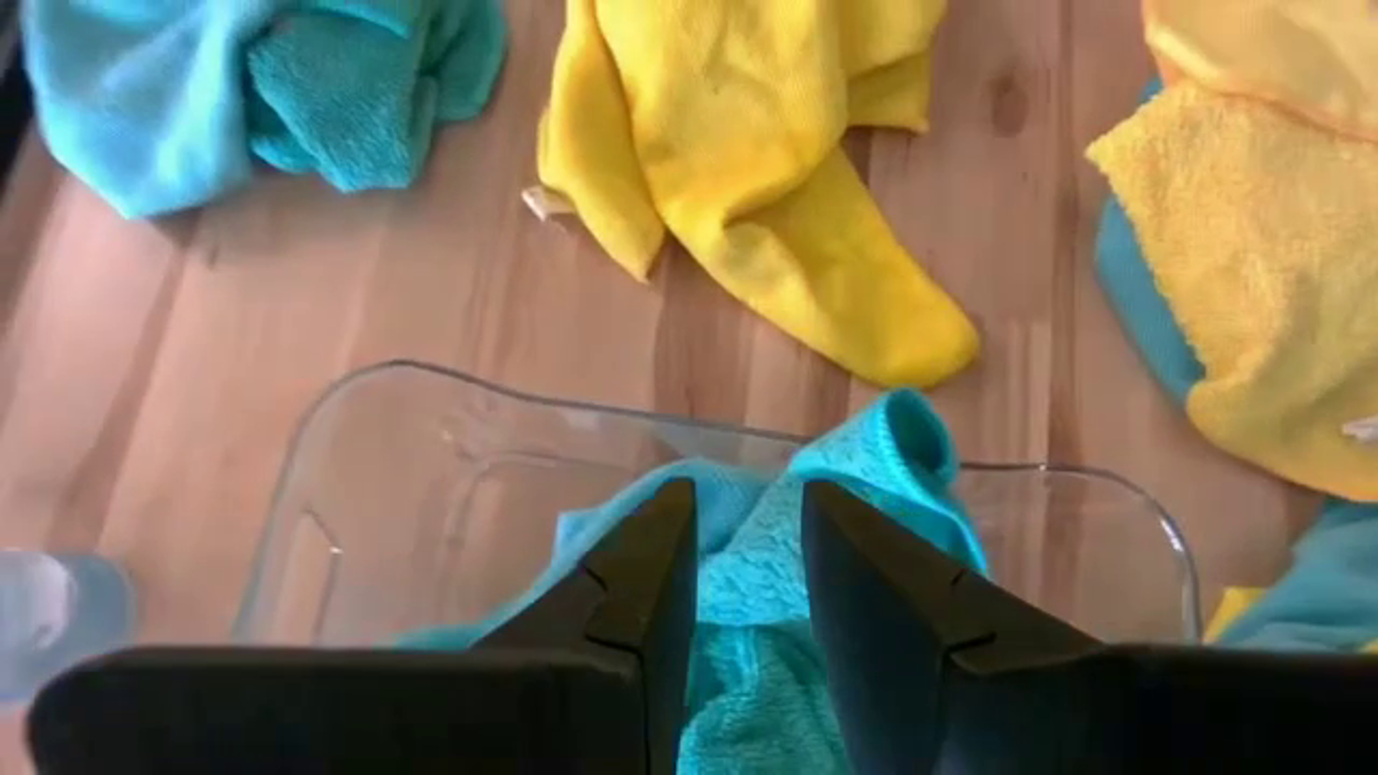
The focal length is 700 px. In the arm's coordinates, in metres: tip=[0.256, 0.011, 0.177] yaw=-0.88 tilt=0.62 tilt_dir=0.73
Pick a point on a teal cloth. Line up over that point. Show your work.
Teal cloth: at (864, 466)
Where the gripper would land: (738, 552)
Gap right in the picture ≈ 0.035 m
Gap up in the picture ≈ 0.022 m
Picture right, in the arm's axes = (cos(yaw), sin(yaw)) = (cos(-0.88), sin(-0.88)) = (0.637, -0.771)
Picture up, in the arm's axes = (-sin(yaw), cos(yaw)) = (0.771, 0.637)
Move = gap right × picture right + gap up × picture up = 0.035 × (0.637, -0.771) + 0.022 × (0.771, 0.637) = (0.039, -0.013) m
Goal = tip + move = (0.256, 0.011) + (0.039, -0.013) = (0.295, -0.002) m
Distance to move = √(0.039² + (-0.013)²) = 0.041 m
Lined up before moving (within 0.02 m)? 0.041 ≥ 0.02, so no
